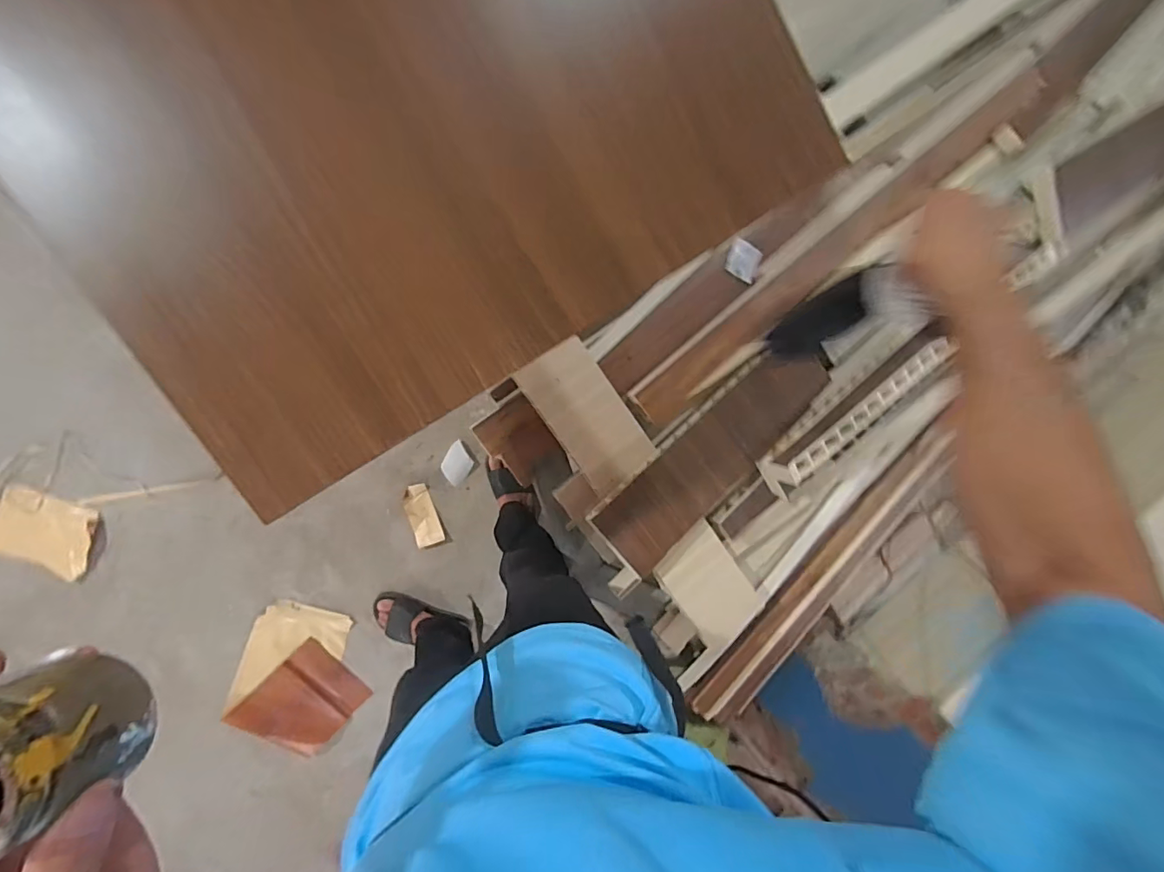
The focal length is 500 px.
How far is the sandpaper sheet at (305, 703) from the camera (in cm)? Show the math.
Edge pixels: (234, 728), (320, 643)
Physical size ≈ 29.9 cm
Apparent size = √((320 − 234)² + (728 − 643)²) = 121 px
Depth = focal length × physical size / apparent size = 500 × 29.9 / 121 = 123.6 cm
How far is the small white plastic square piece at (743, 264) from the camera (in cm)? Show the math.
Edge pixels: (726, 251), (759, 269)
Physical size ≈ 8.1 cm
Apparent size = √((759 − 726)² + (269 − 251)²) = 38 px
Depth = focal length × physical size / apparent size = 500 × 8.1 / 38 = 106.6 cm
